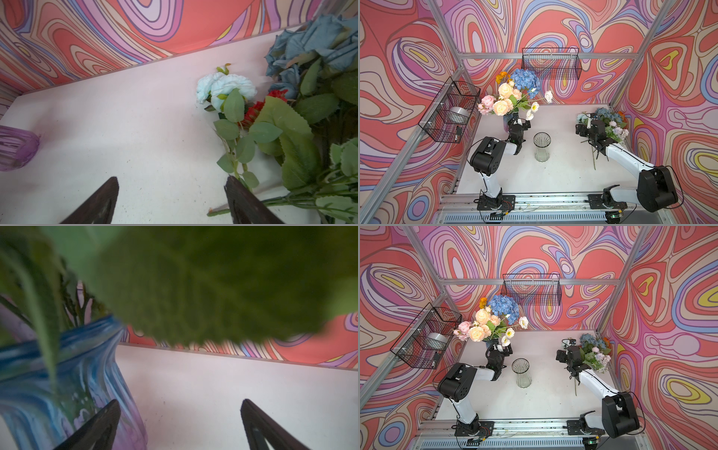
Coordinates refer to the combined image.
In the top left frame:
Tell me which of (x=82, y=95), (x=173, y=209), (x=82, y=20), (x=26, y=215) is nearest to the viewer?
(x=173, y=209)

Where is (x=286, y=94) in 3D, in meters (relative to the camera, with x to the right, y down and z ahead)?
(0.206, -0.030, 0.224)

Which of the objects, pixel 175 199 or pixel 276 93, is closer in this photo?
pixel 276 93

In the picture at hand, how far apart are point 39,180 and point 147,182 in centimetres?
30.5

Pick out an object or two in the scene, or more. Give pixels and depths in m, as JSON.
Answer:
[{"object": "pale blue rose", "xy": [226, 87], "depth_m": 0.222}]

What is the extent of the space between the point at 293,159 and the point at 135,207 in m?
0.261

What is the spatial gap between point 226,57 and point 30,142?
61.8 cm

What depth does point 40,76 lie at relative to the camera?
0.532 m

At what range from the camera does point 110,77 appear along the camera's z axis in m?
0.456

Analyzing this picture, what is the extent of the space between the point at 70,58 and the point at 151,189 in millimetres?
519

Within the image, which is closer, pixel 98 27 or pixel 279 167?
pixel 279 167

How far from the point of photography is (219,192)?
0.211m

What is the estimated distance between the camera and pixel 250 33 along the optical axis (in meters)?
0.387

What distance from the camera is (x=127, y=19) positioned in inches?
14.38

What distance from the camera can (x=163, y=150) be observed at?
10.72 inches

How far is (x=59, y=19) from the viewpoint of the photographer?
0.366 metres

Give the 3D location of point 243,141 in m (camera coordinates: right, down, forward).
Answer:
(0.110, 0.043, 0.192)

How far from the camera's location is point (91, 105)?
1.339 feet
